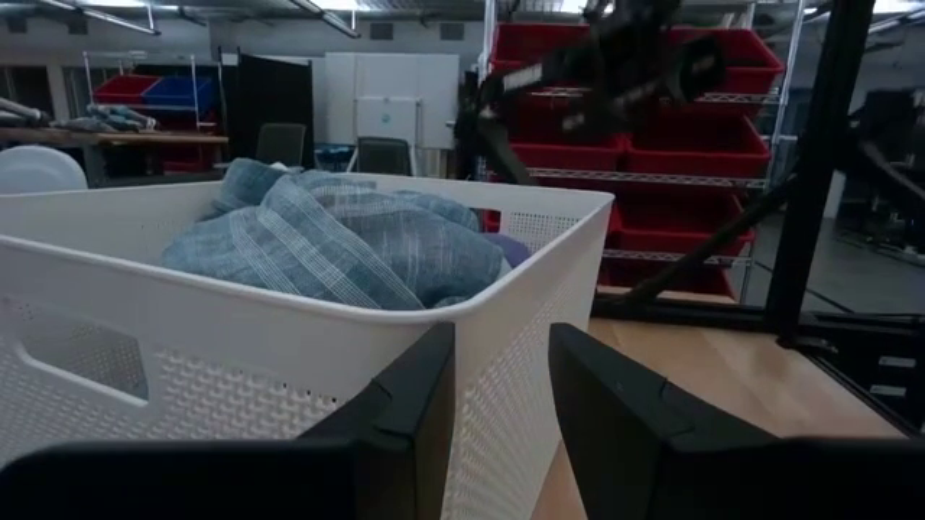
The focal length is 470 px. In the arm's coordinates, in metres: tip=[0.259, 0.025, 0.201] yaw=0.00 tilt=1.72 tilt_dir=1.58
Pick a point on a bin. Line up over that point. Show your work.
Bin: pixel (289, 347)
Where the gripper would land: below the picture
Error right in the picture ≈ -0.059 m
Error up in the picture ≈ 0.021 m
Picture right, in the arm's axes = (cos(yaw), sin(yaw)) = (cos(0.00), sin(0.00)) = (1.000, 0.000)
Picture up, in the arm's axes = (-sin(yaw), cos(yaw)) = (0.000, 1.000)
Move = error right × picture right + error up × picture up = -0.059 × (1.000, 0.000) + 0.021 × (0.000, 1.000) = (-0.059, 0.021) m
Goal = tip + move = (0.259, 0.025) + (-0.059, 0.021) = (0.200, 0.046) m
Distance to move = √((-0.059)² + 0.021²) = 0.063 m
Lined up before moving (within 0.02 m)? 0.063 ≥ 0.02, so no
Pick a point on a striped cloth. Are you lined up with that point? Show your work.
Striped cloth: pixel (333, 237)
Where the gripper would land: below the picture
Error right in the picture ≈ -0.077 m
Error up in the picture ≈ 0.126 m
Picture right, in the arm's axes = (cos(yaw), sin(yaw)) = (cos(0.00), sin(0.00)) = (1.000, 0.000)
Picture up, in the arm's axes = (-sin(yaw), cos(yaw)) = (0.000, 1.000)
Move = error right × picture right + error up × picture up = -0.077 × (1.000, 0.000) + 0.126 × (0.000, 1.000) = (-0.077, 0.126) m
Goal = tip + move = (0.259, 0.025) + (-0.077, 0.126) = (0.182, 0.151) m
Distance to move = √((-0.077)² + 0.126²) = 0.148 m
Lined up (within 0.02 m)? 0.148 ≥ 0.02, so no
